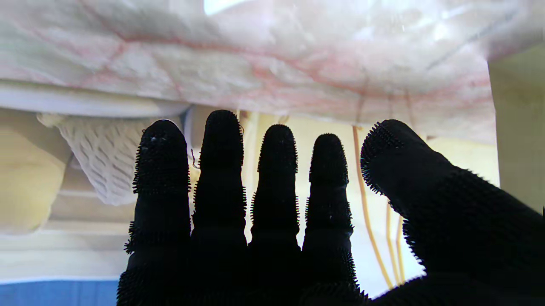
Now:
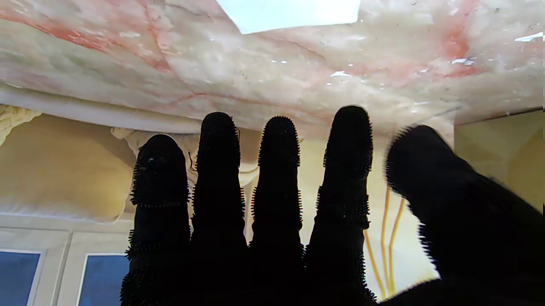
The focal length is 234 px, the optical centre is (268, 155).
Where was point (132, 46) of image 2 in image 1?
out of view
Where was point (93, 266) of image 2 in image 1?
[0, 298]
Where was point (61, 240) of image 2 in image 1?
out of view
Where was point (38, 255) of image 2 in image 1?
out of view
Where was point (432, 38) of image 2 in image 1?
out of view
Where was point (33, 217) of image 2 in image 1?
out of view
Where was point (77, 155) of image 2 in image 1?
out of view
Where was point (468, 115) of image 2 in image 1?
[518, 31]
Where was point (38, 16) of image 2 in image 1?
out of view
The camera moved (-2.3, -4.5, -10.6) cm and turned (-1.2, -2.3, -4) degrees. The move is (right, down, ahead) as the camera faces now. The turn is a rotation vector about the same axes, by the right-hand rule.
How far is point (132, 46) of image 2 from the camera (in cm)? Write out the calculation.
Match in image 1: out of view, so can't triangulate
Depth by eye: about 24.6 cm
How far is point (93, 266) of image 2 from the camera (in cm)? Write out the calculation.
Match in image 1: (0, 298)
Lens distortion: too large to triangulate
Depth by eye: about 39.1 cm
